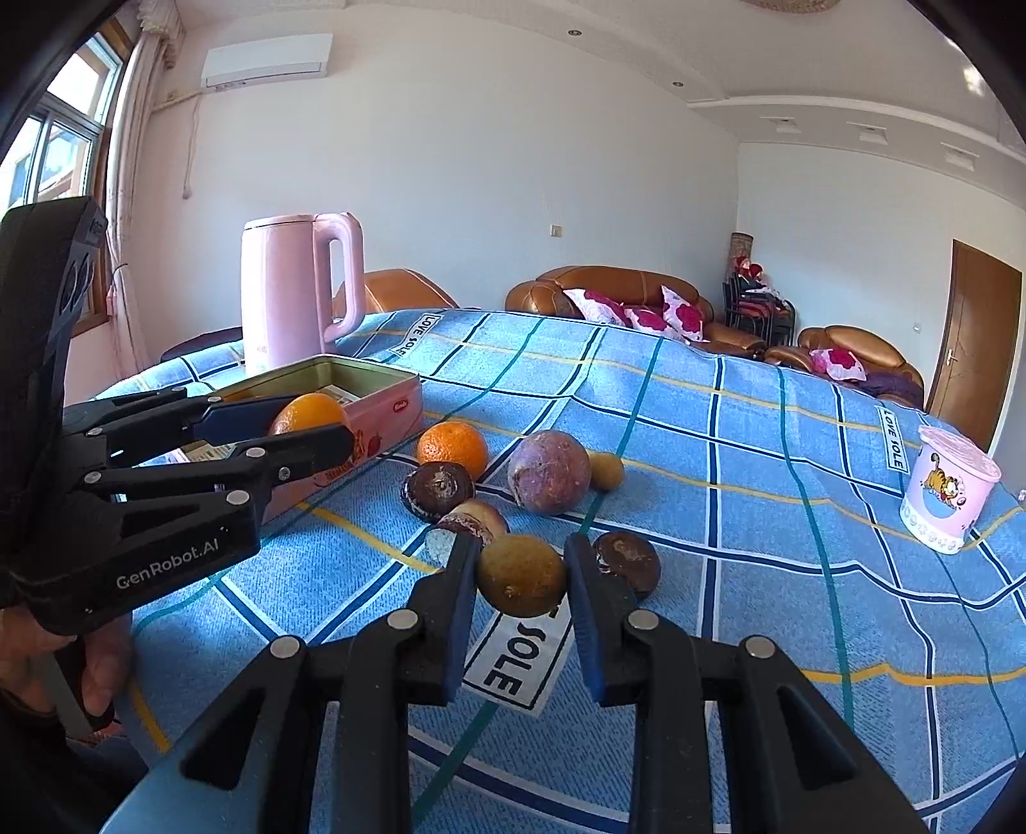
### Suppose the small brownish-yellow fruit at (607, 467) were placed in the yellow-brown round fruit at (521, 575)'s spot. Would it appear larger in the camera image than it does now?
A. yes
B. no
A. yes

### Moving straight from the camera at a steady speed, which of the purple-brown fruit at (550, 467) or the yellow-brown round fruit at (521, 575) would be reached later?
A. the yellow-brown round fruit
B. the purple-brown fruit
B. the purple-brown fruit

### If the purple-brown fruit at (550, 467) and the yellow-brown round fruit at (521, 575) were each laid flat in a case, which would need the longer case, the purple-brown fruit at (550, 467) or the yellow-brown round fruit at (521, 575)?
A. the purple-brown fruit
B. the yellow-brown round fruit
A. the purple-brown fruit

